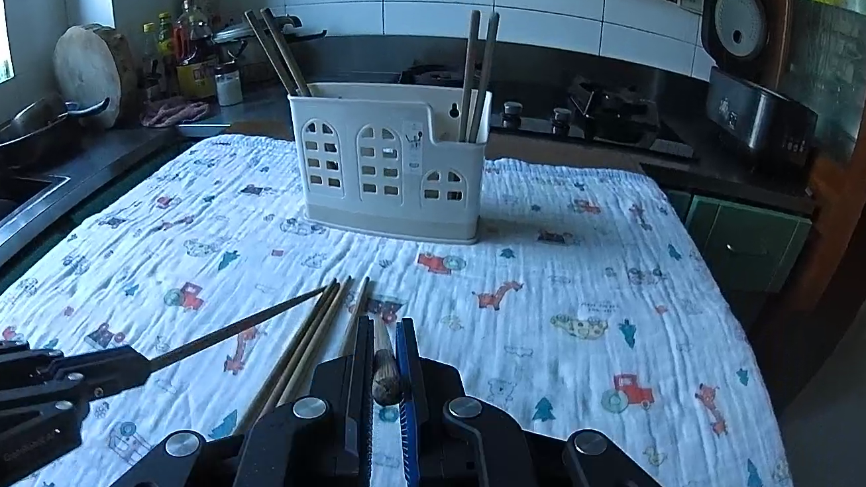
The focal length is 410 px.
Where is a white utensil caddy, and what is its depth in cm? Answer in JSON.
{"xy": [385, 163], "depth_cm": 38.3}
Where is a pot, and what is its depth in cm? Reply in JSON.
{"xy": [43, 130], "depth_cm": 69.1}
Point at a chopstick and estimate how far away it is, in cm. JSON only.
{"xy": [474, 17], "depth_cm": 24.8}
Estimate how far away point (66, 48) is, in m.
0.77
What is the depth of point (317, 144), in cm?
39.8
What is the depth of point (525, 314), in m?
0.32
